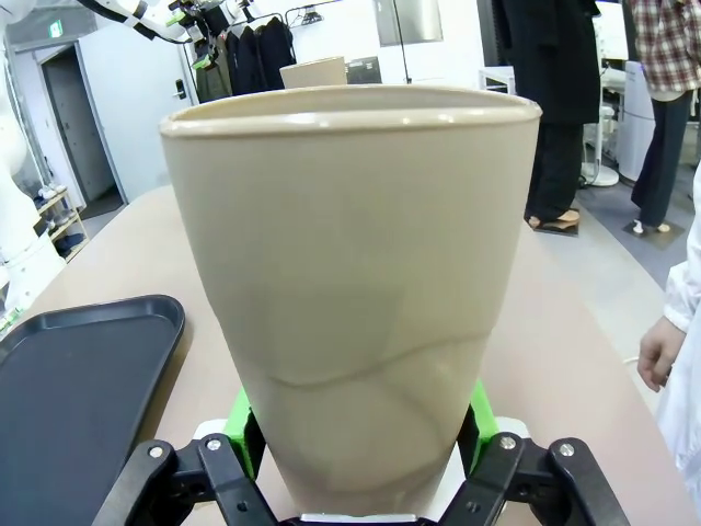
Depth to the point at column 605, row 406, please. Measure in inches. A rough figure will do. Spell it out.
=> Seven inches
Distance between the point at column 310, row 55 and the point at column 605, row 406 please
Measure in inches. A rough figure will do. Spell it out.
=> One hundred forty-nine inches
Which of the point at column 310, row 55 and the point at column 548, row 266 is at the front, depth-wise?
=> The point at column 548, row 266
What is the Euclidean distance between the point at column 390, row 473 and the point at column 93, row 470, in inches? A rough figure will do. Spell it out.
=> Eight inches
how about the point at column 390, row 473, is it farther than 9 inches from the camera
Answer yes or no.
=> No
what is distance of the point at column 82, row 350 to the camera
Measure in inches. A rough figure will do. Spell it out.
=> Eleven inches
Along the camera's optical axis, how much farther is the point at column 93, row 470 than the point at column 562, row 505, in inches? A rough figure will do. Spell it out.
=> Four inches
